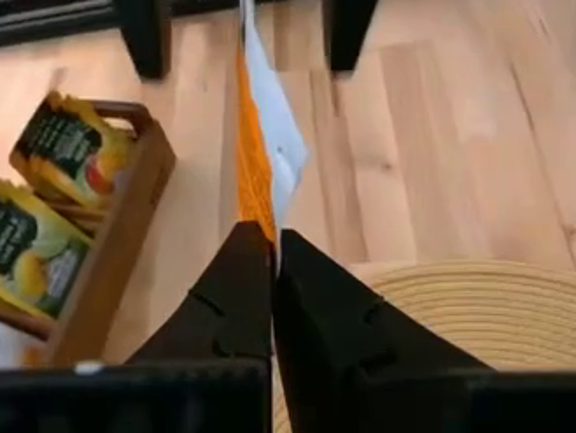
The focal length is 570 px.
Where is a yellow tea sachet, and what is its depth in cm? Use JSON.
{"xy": [69, 155], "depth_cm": 39.2}
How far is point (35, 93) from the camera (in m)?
0.54
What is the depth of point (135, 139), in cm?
42.8
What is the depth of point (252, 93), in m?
0.11
